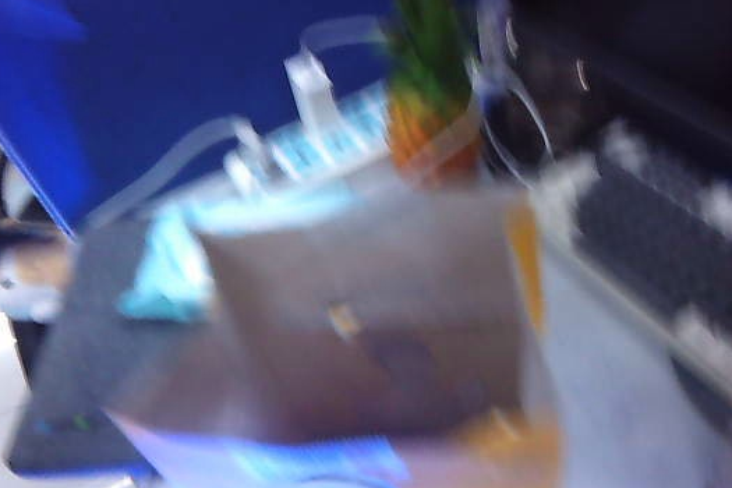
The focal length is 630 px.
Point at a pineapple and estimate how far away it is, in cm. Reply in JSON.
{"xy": [430, 88], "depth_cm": 58.6}
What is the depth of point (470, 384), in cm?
33.5
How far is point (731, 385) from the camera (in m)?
0.463
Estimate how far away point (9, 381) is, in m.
0.617
